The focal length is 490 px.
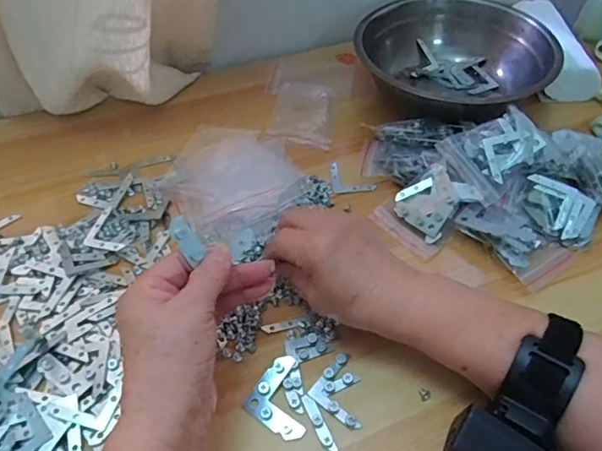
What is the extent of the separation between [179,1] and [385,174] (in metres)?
0.290

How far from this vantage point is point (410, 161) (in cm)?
46.5

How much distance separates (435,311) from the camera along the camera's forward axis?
12.13 inches

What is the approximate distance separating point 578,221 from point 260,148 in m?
0.299

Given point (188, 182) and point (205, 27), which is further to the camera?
point (205, 27)

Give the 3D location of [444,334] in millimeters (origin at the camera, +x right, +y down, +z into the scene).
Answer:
(89, 68, 303)

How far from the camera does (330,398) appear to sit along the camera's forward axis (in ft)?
1.111

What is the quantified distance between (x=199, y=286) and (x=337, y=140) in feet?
0.932

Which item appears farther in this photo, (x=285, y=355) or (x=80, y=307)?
(x=80, y=307)

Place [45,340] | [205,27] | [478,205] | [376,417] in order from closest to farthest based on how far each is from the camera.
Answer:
1. [376,417]
2. [45,340]
3. [478,205]
4. [205,27]

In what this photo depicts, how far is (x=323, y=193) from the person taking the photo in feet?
1.530

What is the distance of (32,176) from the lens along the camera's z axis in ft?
1.688

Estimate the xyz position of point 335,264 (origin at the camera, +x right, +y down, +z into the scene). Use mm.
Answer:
(23, 26, 322)

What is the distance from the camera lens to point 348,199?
1.521 ft

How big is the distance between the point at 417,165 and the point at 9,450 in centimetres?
38.0

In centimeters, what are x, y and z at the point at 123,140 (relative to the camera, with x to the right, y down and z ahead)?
(-19.0, -9.1, 54.3)

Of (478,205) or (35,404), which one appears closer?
(35,404)

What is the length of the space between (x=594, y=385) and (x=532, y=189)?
0.201 metres

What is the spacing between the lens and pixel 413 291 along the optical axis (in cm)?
31.8

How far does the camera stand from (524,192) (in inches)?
16.80

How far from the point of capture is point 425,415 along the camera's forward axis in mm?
328

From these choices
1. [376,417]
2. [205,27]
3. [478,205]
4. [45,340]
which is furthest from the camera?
[205,27]

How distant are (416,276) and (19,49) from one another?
442 millimetres
